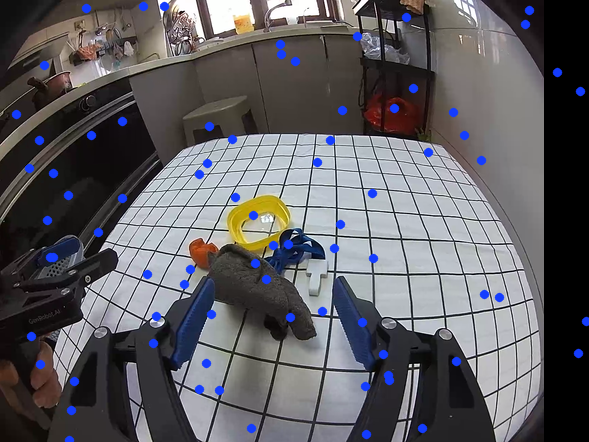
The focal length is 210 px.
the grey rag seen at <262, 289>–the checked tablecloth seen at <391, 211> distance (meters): 0.201
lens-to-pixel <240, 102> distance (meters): 0.779
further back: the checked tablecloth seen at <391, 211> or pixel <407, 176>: pixel <407, 176>
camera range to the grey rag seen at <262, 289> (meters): 0.131
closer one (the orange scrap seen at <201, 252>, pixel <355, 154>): orange scrap seen at <201, 252>
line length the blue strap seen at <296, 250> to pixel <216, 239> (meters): 0.105
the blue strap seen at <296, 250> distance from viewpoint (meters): 0.206
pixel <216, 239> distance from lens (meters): 0.253
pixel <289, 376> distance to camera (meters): 0.136
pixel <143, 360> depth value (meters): 0.050
